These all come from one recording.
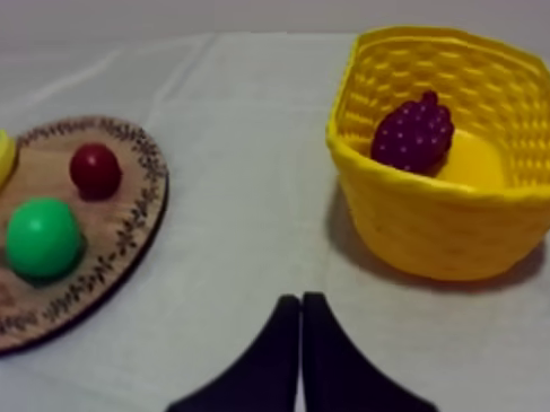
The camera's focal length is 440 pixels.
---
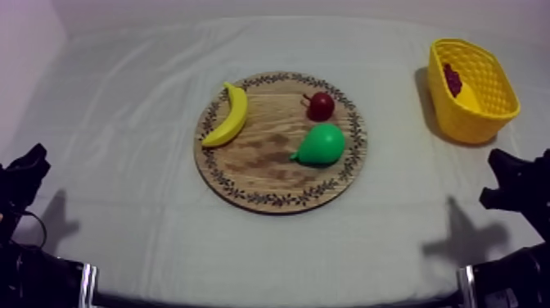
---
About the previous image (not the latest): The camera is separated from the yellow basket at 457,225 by 23.8 centimetres.
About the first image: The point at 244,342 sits 27.8 centimetres from the camera.
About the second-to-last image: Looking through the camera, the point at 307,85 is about 49.7 centimetres away.
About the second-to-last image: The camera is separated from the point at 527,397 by 22.6 centimetres.
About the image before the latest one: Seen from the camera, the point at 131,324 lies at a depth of 29.1 centimetres.
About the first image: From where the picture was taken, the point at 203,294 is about 30.7 centimetres away.
